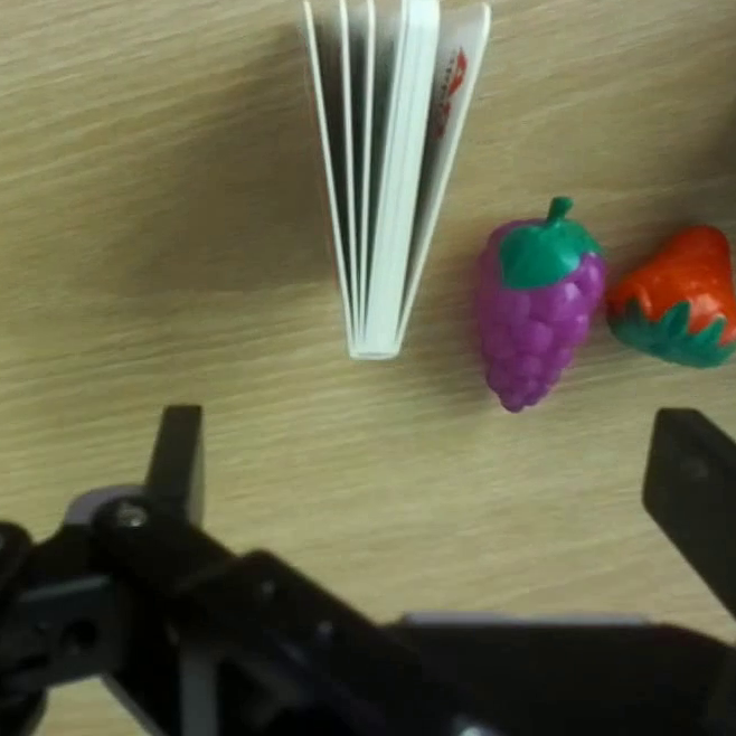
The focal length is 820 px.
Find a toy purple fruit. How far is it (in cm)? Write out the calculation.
Location: (539, 264)
Opposite edges: (540, 219), (540, 398)
Size in the image = 398 − 219 = 179 px
Real size ≈ 6.6 cm
Depth = focal length × real size ÷ size in the image = 820 × 6.6 ÷ 179 = 30.2 cm
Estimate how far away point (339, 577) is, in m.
0.371
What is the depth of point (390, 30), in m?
0.194
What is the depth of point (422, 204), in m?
0.221
